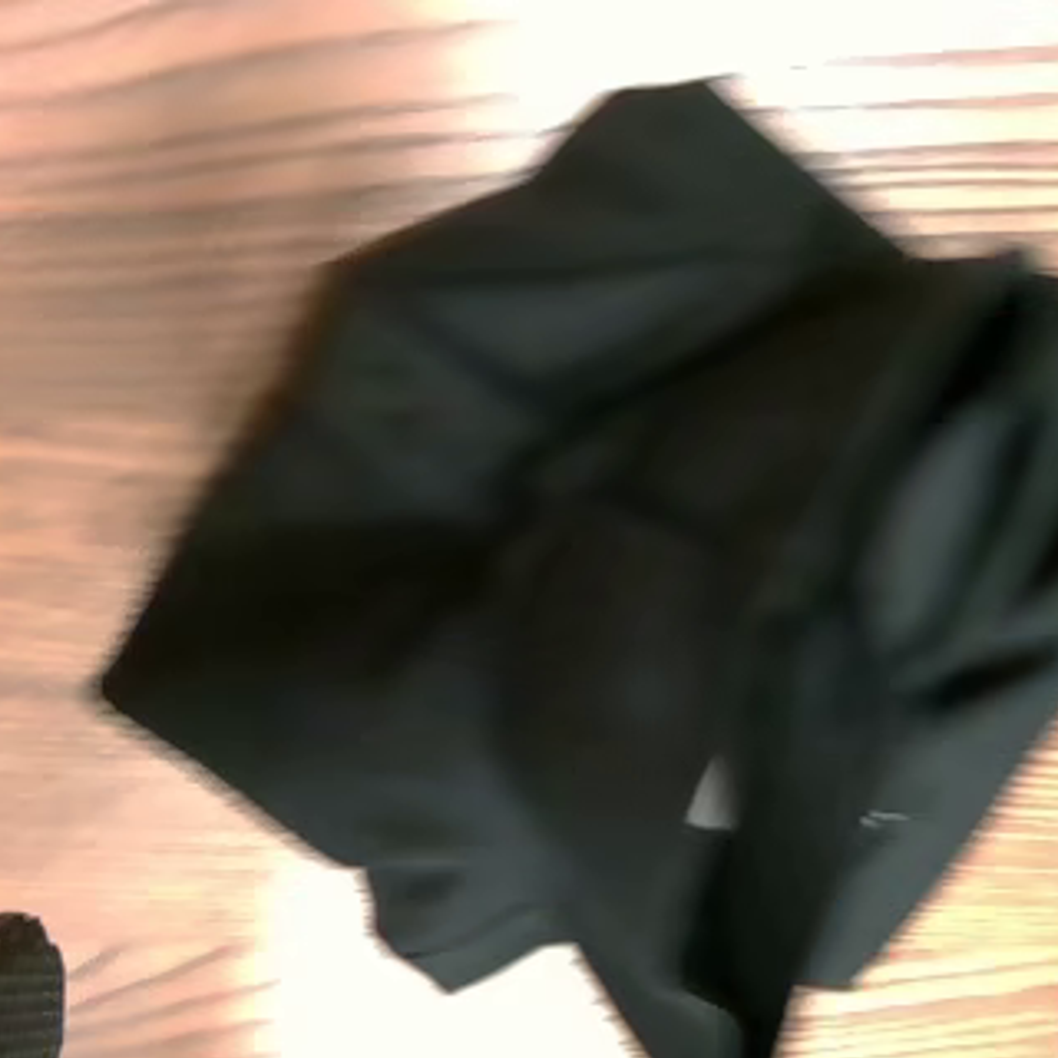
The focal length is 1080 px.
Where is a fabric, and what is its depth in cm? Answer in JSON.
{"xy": [474, 649], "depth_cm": 27.6}
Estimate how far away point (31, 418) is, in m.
0.266
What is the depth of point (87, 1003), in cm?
33.7
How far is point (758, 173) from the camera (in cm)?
25.9
